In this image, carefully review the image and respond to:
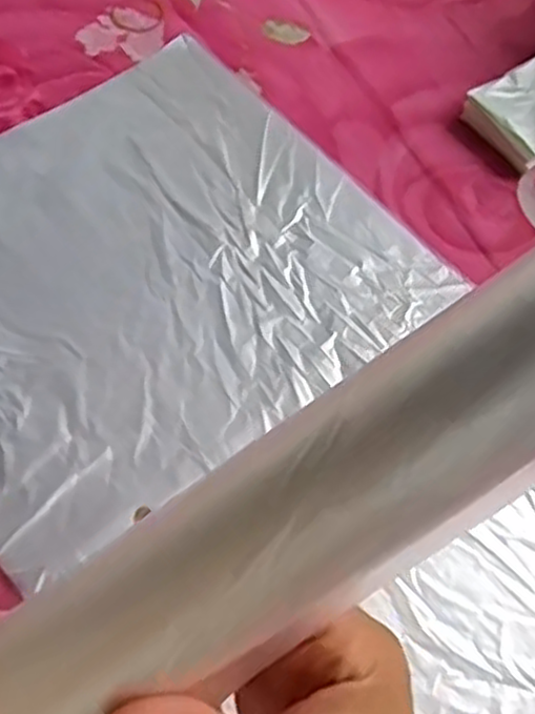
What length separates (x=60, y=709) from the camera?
187 mm

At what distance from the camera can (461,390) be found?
0.174 meters

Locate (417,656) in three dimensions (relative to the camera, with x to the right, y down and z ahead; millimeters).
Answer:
(71, 142, 379)

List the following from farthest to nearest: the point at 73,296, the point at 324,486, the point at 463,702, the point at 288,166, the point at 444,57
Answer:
1. the point at 444,57
2. the point at 288,166
3. the point at 73,296
4. the point at 463,702
5. the point at 324,486

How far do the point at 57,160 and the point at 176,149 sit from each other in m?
0.076

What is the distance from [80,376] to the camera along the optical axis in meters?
0.419

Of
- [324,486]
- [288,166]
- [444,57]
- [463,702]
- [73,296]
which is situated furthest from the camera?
[444,57]

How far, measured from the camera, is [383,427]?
0.586 ft

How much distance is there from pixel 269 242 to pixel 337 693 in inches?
12.27

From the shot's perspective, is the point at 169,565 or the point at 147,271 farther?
the point at 147,271

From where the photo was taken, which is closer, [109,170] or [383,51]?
[109,170]

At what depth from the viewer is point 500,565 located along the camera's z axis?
0.403m

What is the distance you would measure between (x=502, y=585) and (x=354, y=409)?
0.849 feet

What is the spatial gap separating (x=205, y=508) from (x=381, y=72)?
0.454 metres

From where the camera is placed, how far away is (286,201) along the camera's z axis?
0.490 meters

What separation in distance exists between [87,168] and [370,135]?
193 mm

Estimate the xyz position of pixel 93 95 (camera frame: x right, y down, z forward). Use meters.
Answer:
(-0.117, -0.176, 0.508)

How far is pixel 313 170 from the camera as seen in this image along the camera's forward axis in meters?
0.505

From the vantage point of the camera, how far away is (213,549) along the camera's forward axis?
0.187 m

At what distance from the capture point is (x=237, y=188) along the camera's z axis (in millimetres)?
491

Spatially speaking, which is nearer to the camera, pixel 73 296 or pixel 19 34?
pixel 73 296

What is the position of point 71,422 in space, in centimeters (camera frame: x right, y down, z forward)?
(-10.2, 3.4, 40.5)

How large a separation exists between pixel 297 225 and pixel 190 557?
32.5cm
